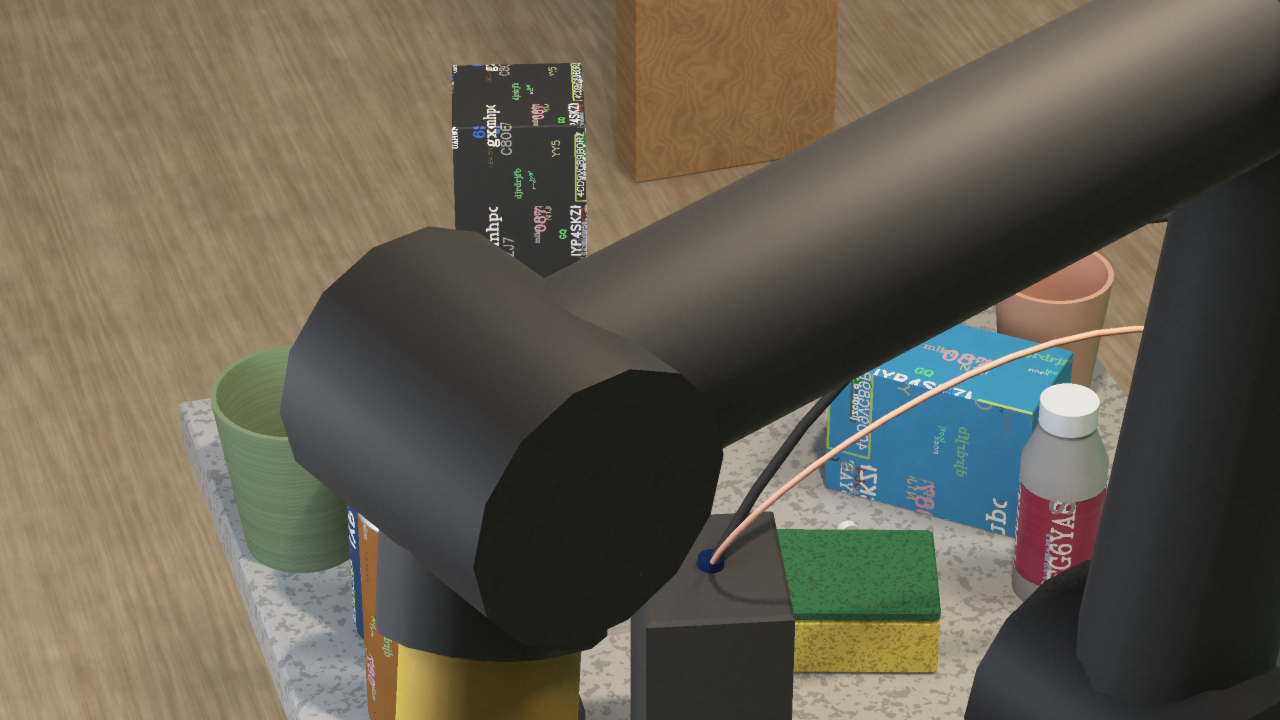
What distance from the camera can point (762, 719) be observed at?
1634 millimetres

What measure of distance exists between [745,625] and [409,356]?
1.472 feet

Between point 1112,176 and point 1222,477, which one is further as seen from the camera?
point 1222,477

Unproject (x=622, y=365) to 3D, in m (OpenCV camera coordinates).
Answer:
(-0.006, 0.002, 1.167)

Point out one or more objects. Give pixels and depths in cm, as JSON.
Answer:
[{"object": "sponge", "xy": [863, 599], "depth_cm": 177.8}]

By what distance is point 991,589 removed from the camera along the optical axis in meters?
1.851

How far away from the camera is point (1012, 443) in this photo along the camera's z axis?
1856 mm

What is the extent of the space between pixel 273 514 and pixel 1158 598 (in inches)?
23.44

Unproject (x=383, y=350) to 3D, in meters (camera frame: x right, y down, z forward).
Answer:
(-0.087, -0.003, 1.197)

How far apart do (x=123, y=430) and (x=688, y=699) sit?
5.114ft

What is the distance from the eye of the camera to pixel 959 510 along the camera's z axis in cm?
189.4

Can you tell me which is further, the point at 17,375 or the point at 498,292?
the point at 17,375

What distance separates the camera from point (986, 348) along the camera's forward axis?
189.2 centimetres

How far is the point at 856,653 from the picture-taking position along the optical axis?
1.784m

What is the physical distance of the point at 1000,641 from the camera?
1.459 meters

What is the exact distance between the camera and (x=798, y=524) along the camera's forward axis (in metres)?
1.899

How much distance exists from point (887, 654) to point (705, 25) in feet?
5.466

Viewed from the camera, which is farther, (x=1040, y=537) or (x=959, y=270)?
(x=1040, y=537)
